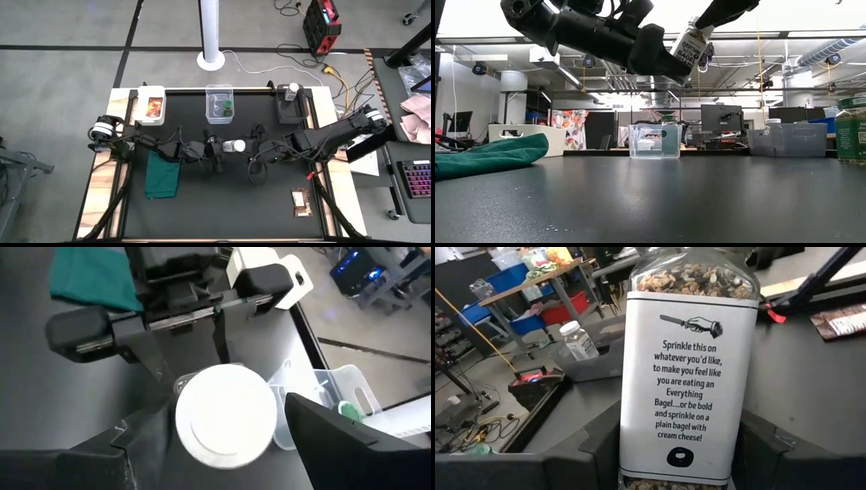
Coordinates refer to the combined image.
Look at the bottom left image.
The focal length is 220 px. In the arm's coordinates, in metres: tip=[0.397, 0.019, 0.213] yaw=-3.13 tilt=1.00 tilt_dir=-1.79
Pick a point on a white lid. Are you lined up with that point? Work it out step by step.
White lid: at (225, 414)
Where the gripper would land if lowered straight down: (235, 405)
Gap right in the image: about -0.011 m
Gap up in the image: about -0.013 m
Image right, in the arm's axes = (cos(yaw), sin(yaw)) = (cos(-3.13), sin(-3.13)) = (-1.000, -0.012)
Image up, in the arm's axes = (-sin(yaw), cos(yaw)) = (0.012, -1.000)
Move = gap right * image right + gap up * image up = -0.011 * (-1.000, -0.012) + (-0.013) * (0.012, -1.000) = (0.011, 0.013) m
Target = tip + move = (0.397, 0.019) + (0.011, 0.013) = (0.408, 0.032) m
Length of the move = sqrt(0.011^2 + 0.013^2) = 0.017 m
Lined up (within 0.02 m)? 0.017 < 0.02, so yes
